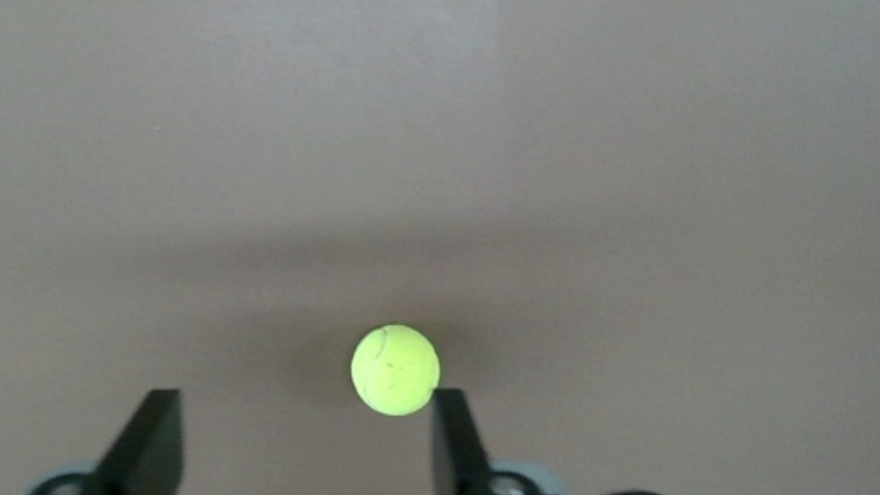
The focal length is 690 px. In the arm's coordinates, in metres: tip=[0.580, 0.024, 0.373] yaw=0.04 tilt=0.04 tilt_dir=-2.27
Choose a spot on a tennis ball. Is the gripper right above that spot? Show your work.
Tennis ball: pixel (396, 366)
Where the gripper would land: (348, 185)
Gap right in the picture ≈ 0.034 m
Gap up in the picture ≈ -0.121 m
Picture right, in the arm's axes = (cos(yaw), sin(yaw)) = (cos(0.04), sin(0.04)) = (0.999, 0.040)
Picture up, in the arm's axes = (-sin(yaw), cos(yaw)) = (-0.040, 0.999)
Move = gap right · picture right + gap up · picture up = 0.034 · (0.999, 0.040) + (-0.121) · (-0.040, 0.999) = (0.039, -0.120) m
New position = tip + move = (0.580, 0.024) + (0.039, -0.120) = (0.619, -0.096) m
Distance to move = √(0.039² + (-0.120)²) = 0.126 m
Lined up (within 0.02 m)? 0.126 ≥ 0.02, so no
